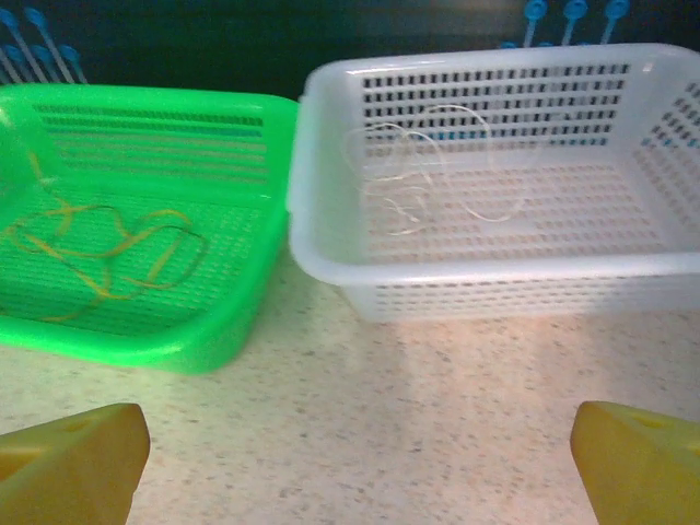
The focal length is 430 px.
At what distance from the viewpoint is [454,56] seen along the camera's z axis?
39.4 cm

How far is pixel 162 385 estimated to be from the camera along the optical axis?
312 millimetres

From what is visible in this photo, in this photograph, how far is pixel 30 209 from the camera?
0.440m

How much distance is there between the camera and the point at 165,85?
51.6 centimetres

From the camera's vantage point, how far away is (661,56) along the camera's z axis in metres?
0.382

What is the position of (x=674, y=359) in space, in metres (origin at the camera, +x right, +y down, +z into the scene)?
(0.231, 0.066, 0.303)

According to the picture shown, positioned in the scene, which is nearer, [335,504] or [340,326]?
[335,504]

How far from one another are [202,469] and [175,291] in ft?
0.494

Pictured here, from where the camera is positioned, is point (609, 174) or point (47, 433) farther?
point (609, 174)

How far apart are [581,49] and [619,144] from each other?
10.6 cm

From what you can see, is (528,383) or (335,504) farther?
(528,383)

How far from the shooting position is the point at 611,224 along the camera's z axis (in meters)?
0.380

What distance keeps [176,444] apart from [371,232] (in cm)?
22.7

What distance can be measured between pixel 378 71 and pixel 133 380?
0.336 meters

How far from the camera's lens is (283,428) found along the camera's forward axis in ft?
0.944

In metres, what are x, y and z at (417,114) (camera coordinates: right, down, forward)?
(0.065, -0.151, 0.423)

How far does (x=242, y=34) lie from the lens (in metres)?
0.461

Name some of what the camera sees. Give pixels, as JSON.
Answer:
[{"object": "yellowish cables", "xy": [104, 246]}, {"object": "whitish cables", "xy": [421, 175]}]
